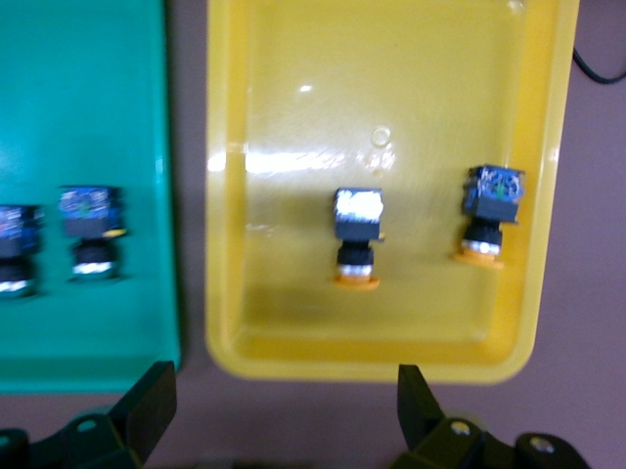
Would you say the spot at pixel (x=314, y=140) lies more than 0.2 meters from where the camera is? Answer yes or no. Yes.
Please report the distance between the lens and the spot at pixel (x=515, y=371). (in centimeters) About 31.3 centimeters.
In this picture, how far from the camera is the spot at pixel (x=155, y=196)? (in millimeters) About 309 millimeters.
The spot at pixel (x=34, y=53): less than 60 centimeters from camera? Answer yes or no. Yes.
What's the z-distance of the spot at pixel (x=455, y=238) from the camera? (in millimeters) About 322 millimeters.
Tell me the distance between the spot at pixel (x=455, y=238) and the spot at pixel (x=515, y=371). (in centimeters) About 12.1 centimeters.
